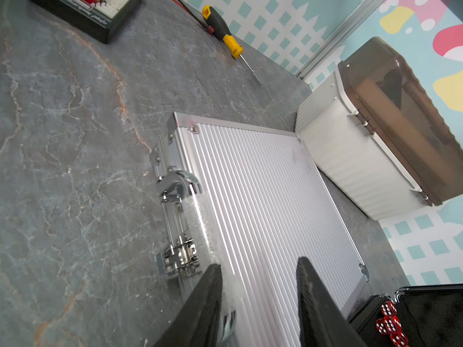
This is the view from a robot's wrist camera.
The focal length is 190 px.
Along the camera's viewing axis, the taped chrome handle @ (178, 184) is 13.6 centimetres out.
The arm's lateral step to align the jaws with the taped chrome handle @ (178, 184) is 5.6 centimetres left.
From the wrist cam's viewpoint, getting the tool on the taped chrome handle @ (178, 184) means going up.
